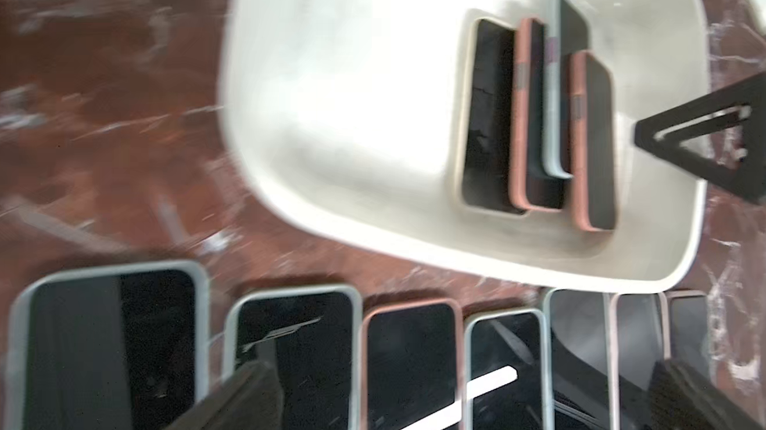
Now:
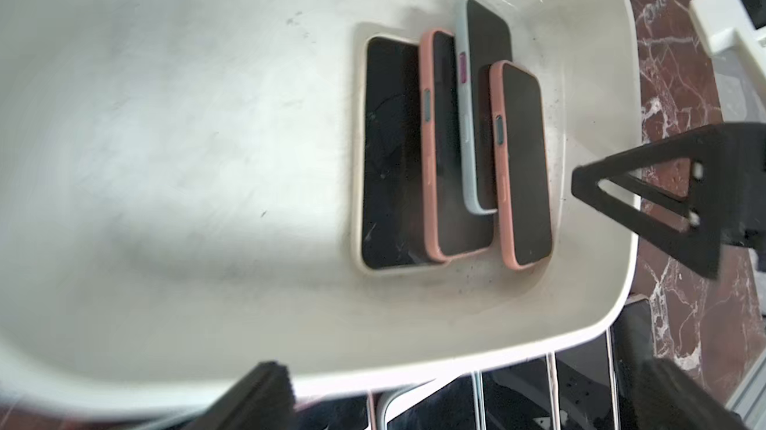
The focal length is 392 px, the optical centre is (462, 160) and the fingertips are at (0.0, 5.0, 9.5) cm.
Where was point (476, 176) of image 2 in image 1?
[556, 141]
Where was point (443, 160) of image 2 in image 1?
[530, 124]
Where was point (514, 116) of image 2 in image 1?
[592, 96]
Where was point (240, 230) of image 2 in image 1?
[372, 154]
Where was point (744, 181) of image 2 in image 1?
out of view
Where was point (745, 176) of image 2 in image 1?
out of view
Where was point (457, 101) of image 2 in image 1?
[543, 78]
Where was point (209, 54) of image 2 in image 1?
[363, 16]
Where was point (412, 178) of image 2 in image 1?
[504, 140]
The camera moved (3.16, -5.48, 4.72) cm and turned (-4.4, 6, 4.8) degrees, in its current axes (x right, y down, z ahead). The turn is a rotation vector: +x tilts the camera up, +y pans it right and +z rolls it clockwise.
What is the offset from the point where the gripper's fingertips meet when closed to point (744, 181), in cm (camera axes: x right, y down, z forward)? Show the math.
In image 1: out of view, so can't triangulate
Depth by eye ≈ 17.2 cm
Right of the camera = (x − centre x) × depth / focal length = (744 − 462) × 17.2 / 392 = 12.4 cm
Down from the camera = (y − centre y) × depth / focal length = (181 − 160) × 17.2 / 392 = 0.9 cm
From the fingertips = (right, down, depth) − fingertips = (12.4, 0.9, 17.2) − (0.0, 5.0, 9.5) = (12.4, -4.1, 7.7) cm
Between the fingers? no
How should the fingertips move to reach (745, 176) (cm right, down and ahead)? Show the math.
In image 1: out of view, so can't triangulate
Depth by eye ≈ 17.3 cm
Right of the camera = (x − centre x) × depth / focal length = (745 − 462) × 17.3 / 392 = 12.5 cm
Down from the camera = (y − centre y) × depth / focal length = (176 − 160) × 17.3 / 392 = 0.7 cm
From the fingertips = (right, down, depth) − fingertips = (12.5, 0.7, 17.3) − (0.0, 5.0, 9.5) = (12.5, -4.3, 7.8) cm
Between the fingers? no
